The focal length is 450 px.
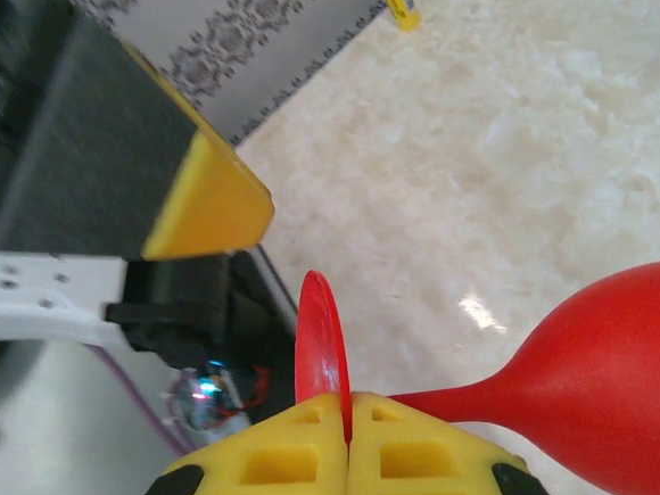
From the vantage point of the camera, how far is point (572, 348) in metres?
0.12

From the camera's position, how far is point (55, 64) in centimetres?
10.3

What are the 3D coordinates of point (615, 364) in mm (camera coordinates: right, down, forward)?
(73, 30, 111)

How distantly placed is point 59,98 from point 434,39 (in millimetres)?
453

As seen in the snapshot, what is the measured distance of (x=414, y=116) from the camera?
1.447 ft

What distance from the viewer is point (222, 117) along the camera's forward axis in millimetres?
612

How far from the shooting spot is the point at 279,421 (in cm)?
7.7

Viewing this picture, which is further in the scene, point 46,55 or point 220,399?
point 220,399

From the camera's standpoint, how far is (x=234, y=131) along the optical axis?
2.077ft

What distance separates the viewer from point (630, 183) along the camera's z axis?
0.31 meters

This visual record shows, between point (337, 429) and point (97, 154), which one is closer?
point (337, 429)

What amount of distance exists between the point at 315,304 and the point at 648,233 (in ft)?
0.91

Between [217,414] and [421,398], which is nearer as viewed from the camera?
[421,398]

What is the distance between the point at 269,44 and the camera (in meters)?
0.58

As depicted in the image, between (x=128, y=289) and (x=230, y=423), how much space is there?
0.532 feet

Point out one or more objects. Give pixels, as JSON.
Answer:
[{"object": "red wine glass", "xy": [321, 335]}]

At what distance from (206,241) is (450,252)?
271mm

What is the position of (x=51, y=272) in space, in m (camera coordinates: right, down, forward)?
(-0.179, 0.016, 0.290)
